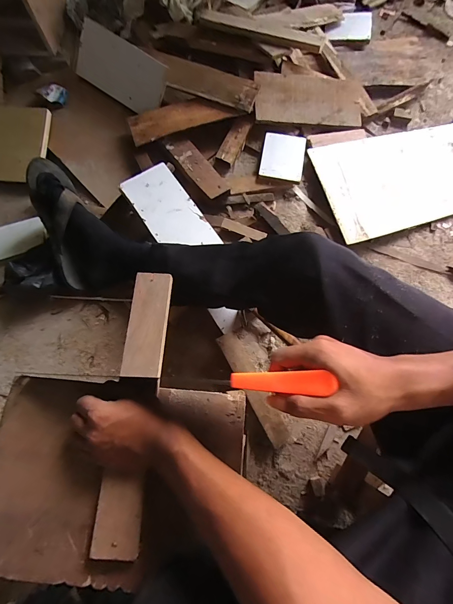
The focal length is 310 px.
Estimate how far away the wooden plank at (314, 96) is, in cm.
80.6
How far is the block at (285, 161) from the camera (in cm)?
77.5
